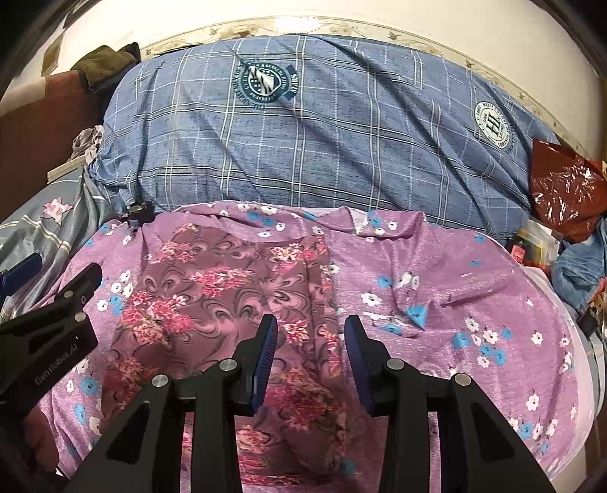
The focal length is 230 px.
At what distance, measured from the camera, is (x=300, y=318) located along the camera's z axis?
20.1cm

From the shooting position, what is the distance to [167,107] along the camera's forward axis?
39.2 cm

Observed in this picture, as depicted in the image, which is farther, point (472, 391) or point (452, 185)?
point (452, 185)

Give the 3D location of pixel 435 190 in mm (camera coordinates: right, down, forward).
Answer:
(265, -140, 418)

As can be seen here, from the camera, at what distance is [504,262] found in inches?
13.01

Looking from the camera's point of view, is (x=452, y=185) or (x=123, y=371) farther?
(x=452, y=185)

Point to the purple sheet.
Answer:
[455,303]

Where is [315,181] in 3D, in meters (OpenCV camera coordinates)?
(0.015, -0.149, 0.435)

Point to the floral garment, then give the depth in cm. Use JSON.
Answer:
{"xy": [227, 303], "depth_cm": 21.1}

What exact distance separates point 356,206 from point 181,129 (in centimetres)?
42.3

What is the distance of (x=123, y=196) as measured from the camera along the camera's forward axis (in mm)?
429

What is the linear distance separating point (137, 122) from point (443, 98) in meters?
0.718

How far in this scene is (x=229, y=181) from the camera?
0.434 metres

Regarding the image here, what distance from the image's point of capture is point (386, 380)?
71 mm

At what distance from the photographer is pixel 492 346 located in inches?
8.30

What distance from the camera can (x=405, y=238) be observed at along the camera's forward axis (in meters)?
0.390

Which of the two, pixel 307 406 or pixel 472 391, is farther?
pixel 307 406

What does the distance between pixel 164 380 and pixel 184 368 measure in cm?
12.0

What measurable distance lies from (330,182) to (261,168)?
0.139m
